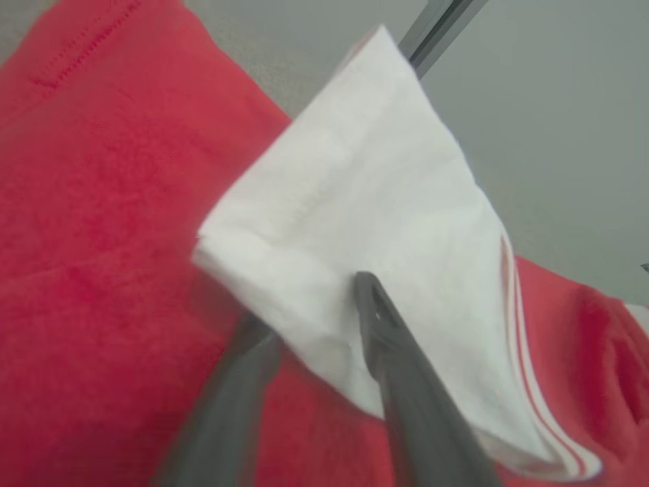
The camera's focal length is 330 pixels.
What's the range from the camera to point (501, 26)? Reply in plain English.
About 0.458 metres.
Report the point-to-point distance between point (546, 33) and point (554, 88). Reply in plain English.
0.092 metres
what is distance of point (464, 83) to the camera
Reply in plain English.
Depth: 0.532 metres.
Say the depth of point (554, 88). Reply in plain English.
0.526 metres from the camera.
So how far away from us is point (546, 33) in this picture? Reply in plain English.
The camera is 0.468 metres from point (546, 33).
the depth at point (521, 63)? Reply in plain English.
Approximately 0.498 metres.
